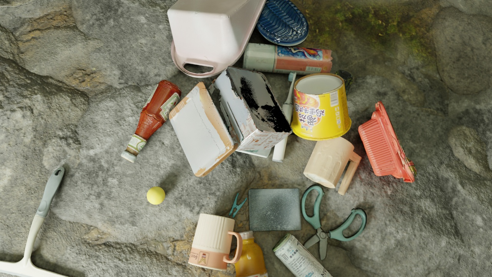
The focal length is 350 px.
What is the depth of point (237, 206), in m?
0.804
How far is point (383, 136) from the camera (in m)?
0.762
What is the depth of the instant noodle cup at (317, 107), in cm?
79.6
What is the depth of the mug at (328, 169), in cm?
82.1
